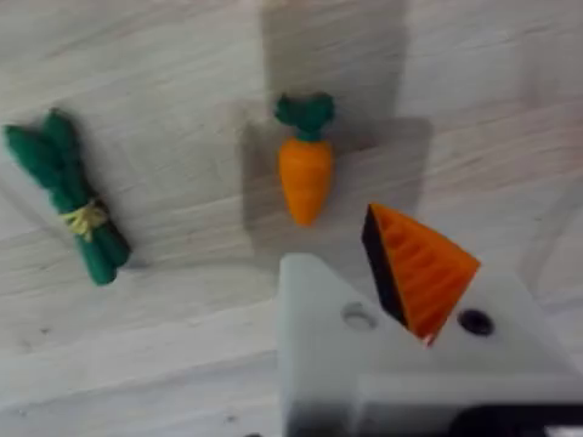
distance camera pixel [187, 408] 32.3 centimetres
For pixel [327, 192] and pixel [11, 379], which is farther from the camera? pixel [11, 379]
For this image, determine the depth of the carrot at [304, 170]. 23.4 centimetres
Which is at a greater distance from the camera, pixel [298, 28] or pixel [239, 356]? pixel [239, 356]
